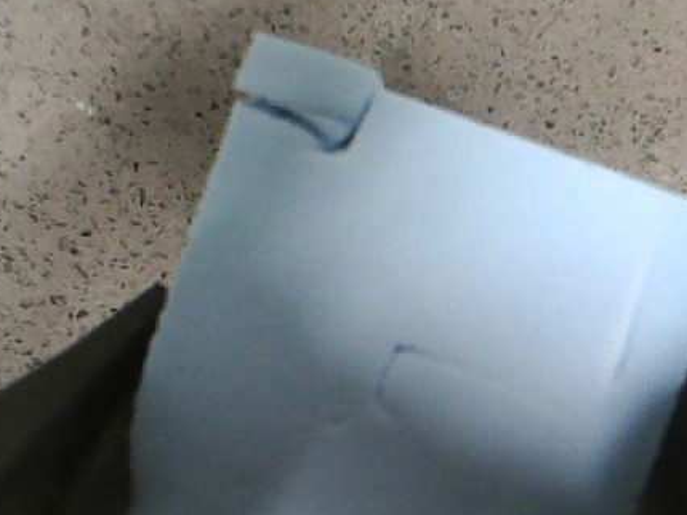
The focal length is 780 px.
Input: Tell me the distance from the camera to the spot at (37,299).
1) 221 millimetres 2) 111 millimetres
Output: 1)
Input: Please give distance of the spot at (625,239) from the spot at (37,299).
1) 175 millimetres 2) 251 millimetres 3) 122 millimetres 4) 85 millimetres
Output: 1)
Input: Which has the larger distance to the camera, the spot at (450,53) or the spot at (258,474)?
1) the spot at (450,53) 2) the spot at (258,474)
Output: 1)
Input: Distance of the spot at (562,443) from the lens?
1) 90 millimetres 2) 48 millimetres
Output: 1)
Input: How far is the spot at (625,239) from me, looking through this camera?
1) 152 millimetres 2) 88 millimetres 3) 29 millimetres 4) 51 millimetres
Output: 2)
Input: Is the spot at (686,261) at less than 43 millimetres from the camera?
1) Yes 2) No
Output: 2)
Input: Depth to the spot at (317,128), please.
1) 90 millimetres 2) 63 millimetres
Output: 1)
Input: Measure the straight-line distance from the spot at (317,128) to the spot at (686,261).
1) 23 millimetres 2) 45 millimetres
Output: 2)
